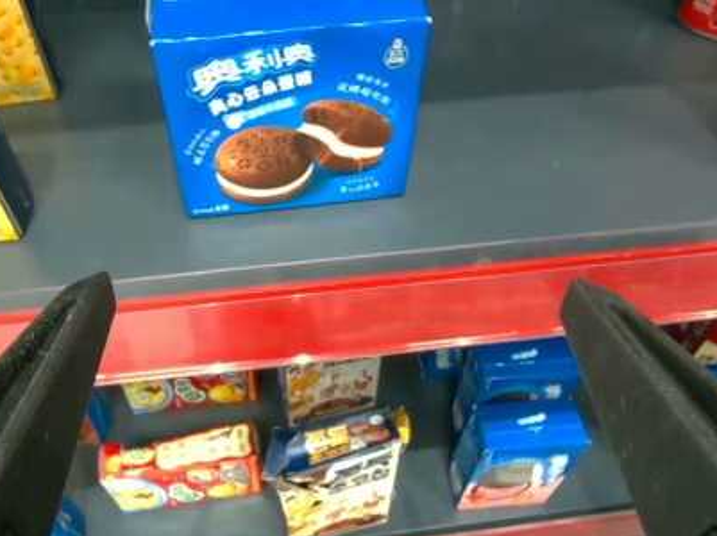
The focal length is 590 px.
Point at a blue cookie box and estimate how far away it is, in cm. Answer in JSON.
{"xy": [253, 59], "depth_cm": 22.7}
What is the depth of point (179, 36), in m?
0.219
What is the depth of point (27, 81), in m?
0.340
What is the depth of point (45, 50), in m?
0.338
